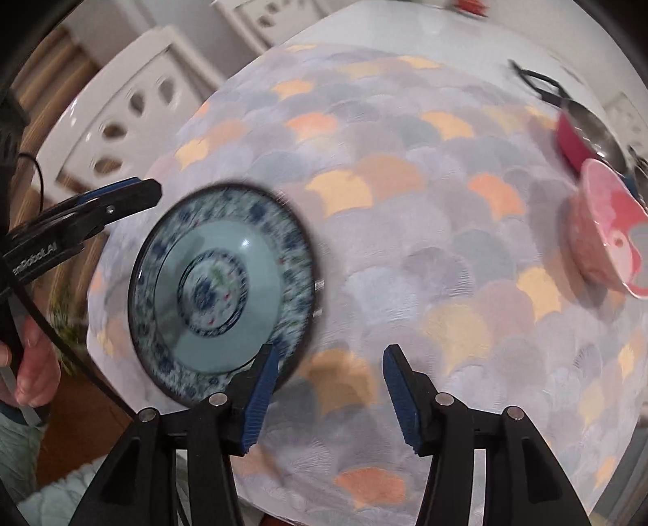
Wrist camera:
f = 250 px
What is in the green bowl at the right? The bowl at the right is pink, not green.
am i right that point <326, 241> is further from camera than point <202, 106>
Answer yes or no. No
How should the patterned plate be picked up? Grip its rim gently and keep it level.
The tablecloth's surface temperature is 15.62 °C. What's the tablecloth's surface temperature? 15.62 °C
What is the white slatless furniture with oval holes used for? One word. Sitting
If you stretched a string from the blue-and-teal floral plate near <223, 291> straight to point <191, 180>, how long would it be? 14.5 cm
